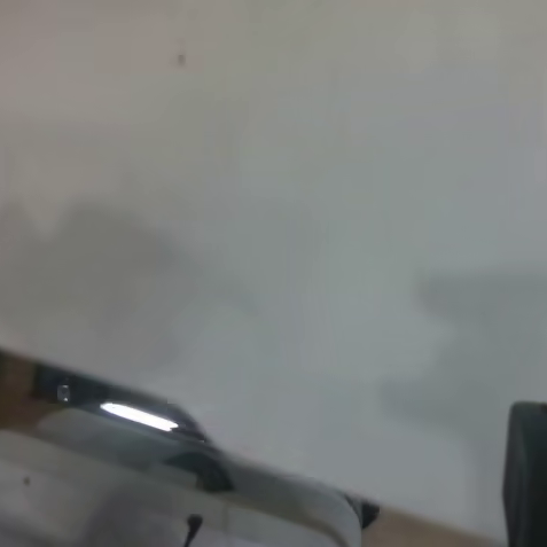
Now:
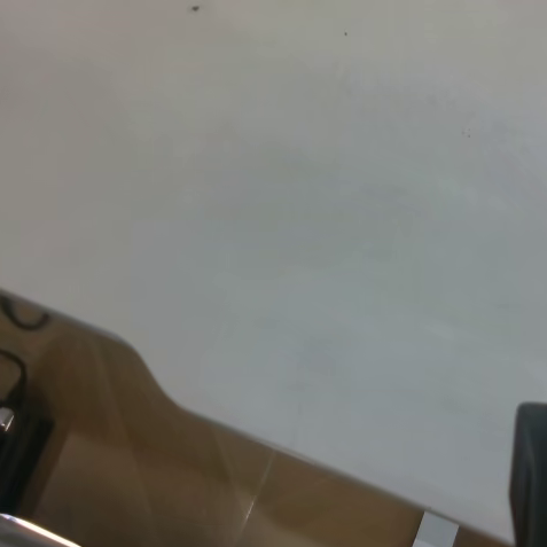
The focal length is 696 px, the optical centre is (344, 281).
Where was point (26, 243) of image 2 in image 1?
[77, 334]
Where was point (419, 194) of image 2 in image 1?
[418, 250]
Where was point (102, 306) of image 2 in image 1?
[151, 386]
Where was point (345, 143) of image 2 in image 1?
[345, 203]
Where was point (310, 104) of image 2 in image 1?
[307, 163]
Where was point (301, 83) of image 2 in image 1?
[295, 139]
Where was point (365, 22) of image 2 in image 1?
[353, 57]
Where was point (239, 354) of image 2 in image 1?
[271, 419]
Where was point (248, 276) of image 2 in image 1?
[270, 347]
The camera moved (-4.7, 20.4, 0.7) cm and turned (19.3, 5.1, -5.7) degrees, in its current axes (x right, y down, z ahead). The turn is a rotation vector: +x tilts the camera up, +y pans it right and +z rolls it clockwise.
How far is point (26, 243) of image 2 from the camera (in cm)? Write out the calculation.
In image 1: (77, 334)
Lens distortion: small
Corrected for the turn = (77, 334) rotated by (-19.3, -5.1, 5.7) degrees = (-40, 558)
Shift in y = 558 - 243 = 315 px
Pixels from centre = 558 - 281 = 277 px
Depth = (focal length · move down - pixels from centre · move ahead) / shift = (696 · 20.4 - 277 · 0.7) / 315 = (14198.4 - 193.9) / 315 = 14004.5 / 315 = 44.5 cm
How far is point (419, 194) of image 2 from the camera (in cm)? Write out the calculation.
In image 1: (418, 250)
Lens distortion: small
Corrected for the turn = (418, 250) rotated by (-19.3, -5.1, 5.7) degrees = (348, 495)
Shift in y = 495 - 194 = 301 px
Pixels from centre = 495 - 281 = 214 px
Depth = (focal length · move down - pixels from centre · move ahead) / shift = (696 · 20.4 - 214 · 0.7) / 301 = (14198.4 - 149.8) / 301 = 14048.6 / 301 = 46.7 cm
